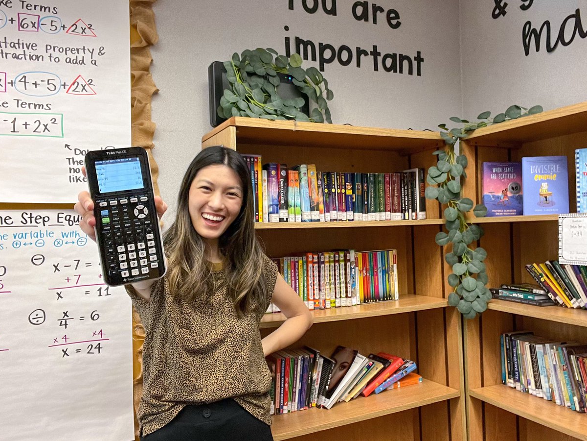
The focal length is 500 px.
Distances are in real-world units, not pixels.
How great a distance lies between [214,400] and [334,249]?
104 centimetres

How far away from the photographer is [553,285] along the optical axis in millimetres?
1857

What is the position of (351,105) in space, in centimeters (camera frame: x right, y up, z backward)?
(27, 52, -228)

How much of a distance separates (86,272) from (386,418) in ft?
4.72

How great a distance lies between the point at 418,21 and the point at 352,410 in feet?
5.98

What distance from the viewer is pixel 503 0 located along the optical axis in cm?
230

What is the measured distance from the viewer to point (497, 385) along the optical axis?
208 centimetres

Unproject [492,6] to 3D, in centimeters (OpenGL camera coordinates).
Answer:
(95, 102, -236)

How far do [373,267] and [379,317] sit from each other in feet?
1.07

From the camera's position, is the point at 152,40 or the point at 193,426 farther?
the point at 152,40

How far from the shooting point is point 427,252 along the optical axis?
7.30ft

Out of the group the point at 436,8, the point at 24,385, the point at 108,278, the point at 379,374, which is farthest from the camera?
the point at 436,8

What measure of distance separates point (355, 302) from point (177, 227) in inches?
37.0

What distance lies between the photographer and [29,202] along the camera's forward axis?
5.49 feet

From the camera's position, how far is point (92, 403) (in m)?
1.74

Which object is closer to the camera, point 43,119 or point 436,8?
point 43,119

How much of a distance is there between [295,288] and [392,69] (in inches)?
46.1

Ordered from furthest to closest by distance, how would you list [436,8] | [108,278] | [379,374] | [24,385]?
[436,8]
[379,374]
[24,385]
[108,278]

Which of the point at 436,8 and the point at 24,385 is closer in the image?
the point at 24,385

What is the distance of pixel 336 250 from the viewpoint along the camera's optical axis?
205cm

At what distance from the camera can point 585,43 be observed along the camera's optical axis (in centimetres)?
197

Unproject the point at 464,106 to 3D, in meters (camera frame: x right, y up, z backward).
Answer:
(0.88, 0.58, -2.53)

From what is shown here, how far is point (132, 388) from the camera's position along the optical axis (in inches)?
70.8
